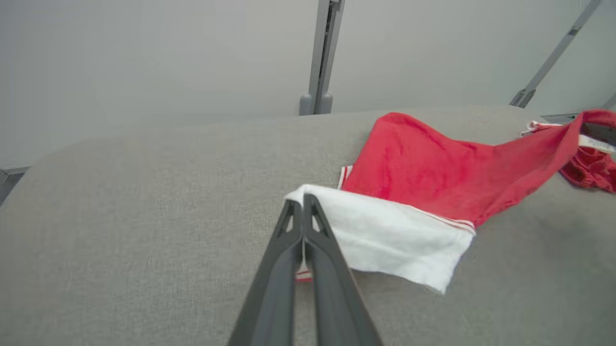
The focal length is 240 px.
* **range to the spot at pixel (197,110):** 27 in
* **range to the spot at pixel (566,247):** 12 in
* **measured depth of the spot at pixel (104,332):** 7 in
